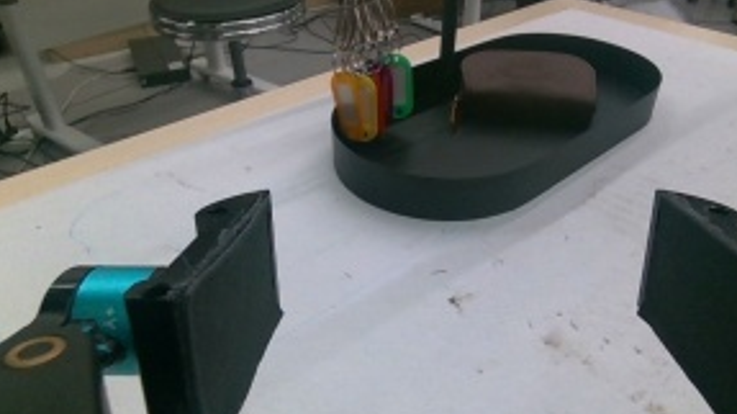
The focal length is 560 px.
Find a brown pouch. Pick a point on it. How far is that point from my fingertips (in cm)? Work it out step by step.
Where the fingertips would meet: pixel (458, 257), depth: about 11.4 cm
Brown pouch: pixel (525, 86), depth: about 43.1 cm
Ahead = object depth - fingertip depth = 43.1 - 11.4 = 31.7 cm
Right of the fingertips: about 7.8 cm
Down from the fingertips: about -11.2 cm
Total distance = sqrt(ahead^2 + right^2 + down^2) = sqrt(31.7^2 + 7.8^2 + (-11.2)^2) = 34.5 cm
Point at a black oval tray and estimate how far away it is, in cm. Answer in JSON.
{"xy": [432, 178], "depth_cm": 31.6}
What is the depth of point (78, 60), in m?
2.193
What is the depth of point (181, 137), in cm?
41.3
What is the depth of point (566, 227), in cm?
33.1
